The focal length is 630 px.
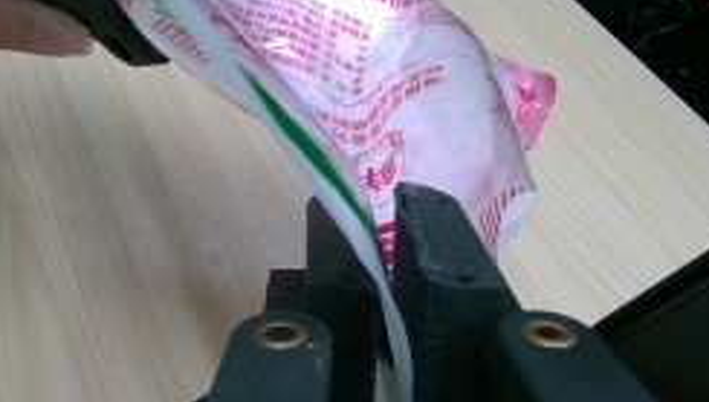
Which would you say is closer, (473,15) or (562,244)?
(562,244)

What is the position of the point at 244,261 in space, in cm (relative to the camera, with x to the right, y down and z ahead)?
(-4.9, 2.7, 27.9)

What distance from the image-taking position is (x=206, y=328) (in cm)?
25.1

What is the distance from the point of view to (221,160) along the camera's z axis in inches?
12.36

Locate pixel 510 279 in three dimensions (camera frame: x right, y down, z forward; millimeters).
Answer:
(81, 41, 333)

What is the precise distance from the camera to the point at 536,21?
1.827ft

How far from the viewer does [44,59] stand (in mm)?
315

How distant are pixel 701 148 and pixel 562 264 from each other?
233 millimetres

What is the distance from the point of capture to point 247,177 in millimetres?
313

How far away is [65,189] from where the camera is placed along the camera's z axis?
26.8cm

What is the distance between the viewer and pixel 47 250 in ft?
0.81

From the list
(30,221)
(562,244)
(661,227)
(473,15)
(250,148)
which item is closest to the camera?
(30,221)

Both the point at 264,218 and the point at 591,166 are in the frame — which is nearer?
the point at 264,218

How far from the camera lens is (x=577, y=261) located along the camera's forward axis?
362mm

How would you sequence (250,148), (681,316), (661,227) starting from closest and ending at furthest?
(681,316) → (250,148) → (661,227)

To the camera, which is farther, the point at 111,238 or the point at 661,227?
the point at 661,227

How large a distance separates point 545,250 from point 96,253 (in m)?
0.24

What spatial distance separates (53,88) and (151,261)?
112 millimetres

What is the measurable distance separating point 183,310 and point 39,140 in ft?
0.35

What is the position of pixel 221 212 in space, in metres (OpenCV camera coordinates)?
(-0.062, 0.005, 0.292)

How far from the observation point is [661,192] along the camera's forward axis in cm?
44.4

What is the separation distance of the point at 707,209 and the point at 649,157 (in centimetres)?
5.3

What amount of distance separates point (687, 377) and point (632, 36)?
1.95 metres
